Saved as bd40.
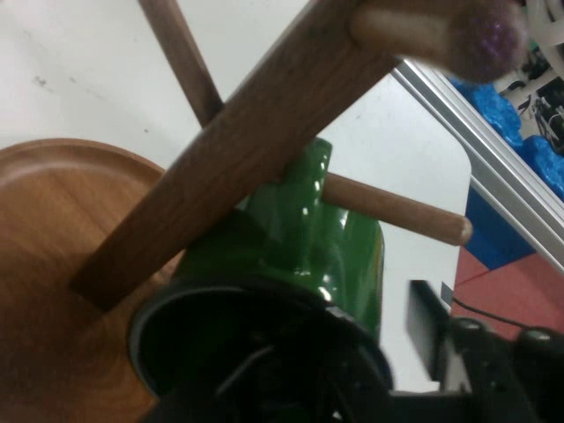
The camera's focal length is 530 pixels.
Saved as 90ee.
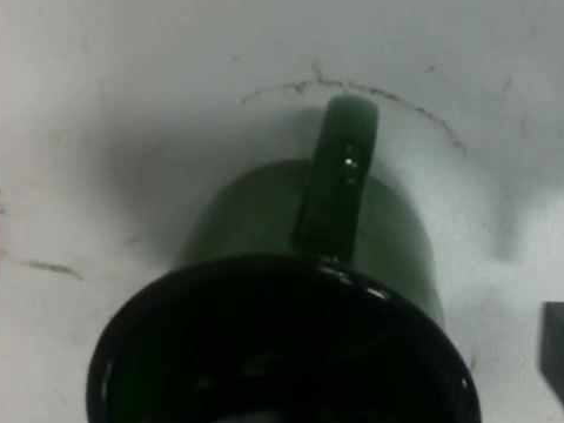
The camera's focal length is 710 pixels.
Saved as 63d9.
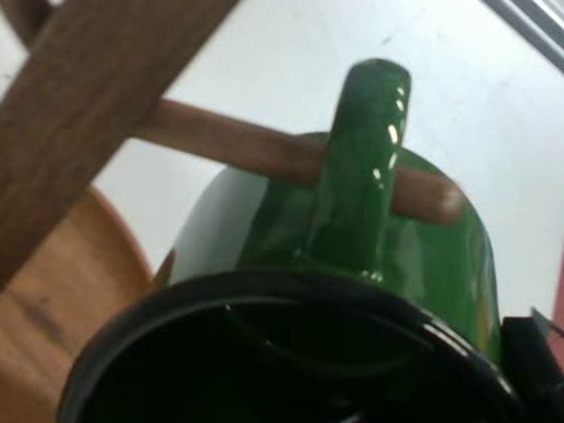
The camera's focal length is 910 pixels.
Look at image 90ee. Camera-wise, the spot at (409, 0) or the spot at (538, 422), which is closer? The spot at (409, 0).
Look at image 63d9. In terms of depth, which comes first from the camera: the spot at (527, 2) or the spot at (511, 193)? I'd say the spot at (511, 193).
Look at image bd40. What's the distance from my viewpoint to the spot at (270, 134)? Approximately 6.0 inches.
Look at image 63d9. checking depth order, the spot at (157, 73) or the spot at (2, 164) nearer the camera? the spot at (157, 73)
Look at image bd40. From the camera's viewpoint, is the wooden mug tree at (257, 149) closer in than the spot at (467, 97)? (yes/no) Yes.
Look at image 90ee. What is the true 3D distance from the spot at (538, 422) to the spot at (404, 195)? I'd say 4.2 inches.
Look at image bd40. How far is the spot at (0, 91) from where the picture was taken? It's 11.3 inches away.
